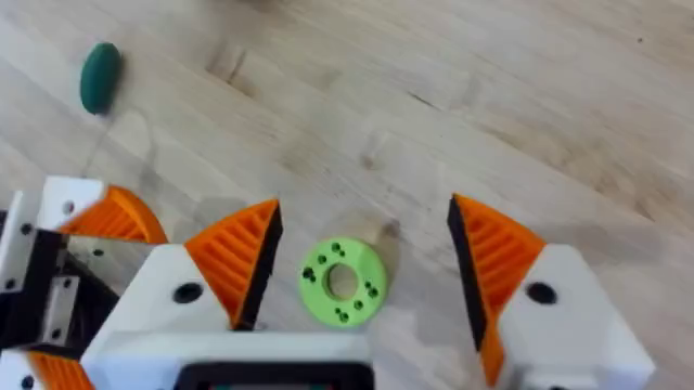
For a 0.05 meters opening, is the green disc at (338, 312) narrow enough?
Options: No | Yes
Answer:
No
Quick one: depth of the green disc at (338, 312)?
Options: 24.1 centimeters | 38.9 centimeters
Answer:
38.9 centimeters
